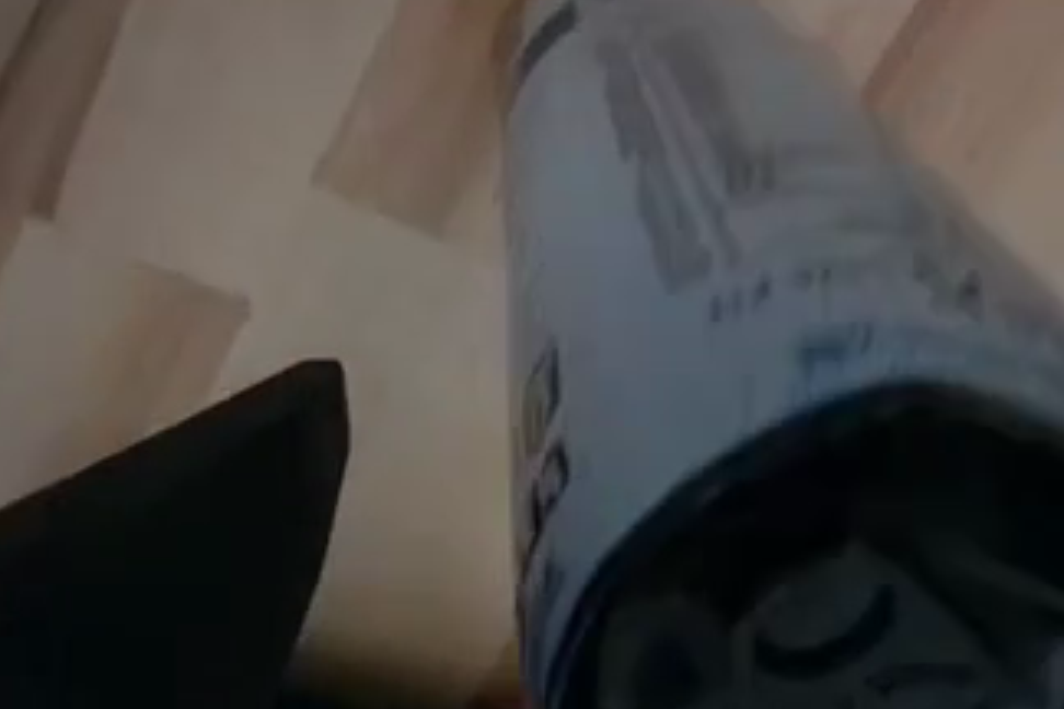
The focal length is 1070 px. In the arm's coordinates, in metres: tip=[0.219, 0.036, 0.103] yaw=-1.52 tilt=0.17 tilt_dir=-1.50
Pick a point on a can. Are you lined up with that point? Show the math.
Can: at (871, 576)
Where the gripper would land: (755, 424)
Gap right in the image ≈ 0.001 m
Gap up in the image ≈ 0.005 m (as if seen from straight overhead; perspective puts the point's pixel below the landing spot)
Image right, in the arm's axes = (cos(yaw), sin(yaw)) = (cos(-1.52), sin(-1.52)) = (0.051, -0.999)
Image up, in the arm's axes = (-sin(yaw), cos(yaw)) = (0.999, 0.051)
Move = gap right * image right + gap up * image up = 0.001 * (0.051, -0.999) + 0.005 * (0.999, 0.051) = (0.005, -0.001) m
New position = tip + move = (0.219, 0.036) + (0.005, -0.001) = (0.224, 0.035) m
Distance to move = sqrt(0.005^2 + (-0.001)^2) = 0.005 m
Lined up (within 0.02 m)? 0.005 < 0.02, so yes
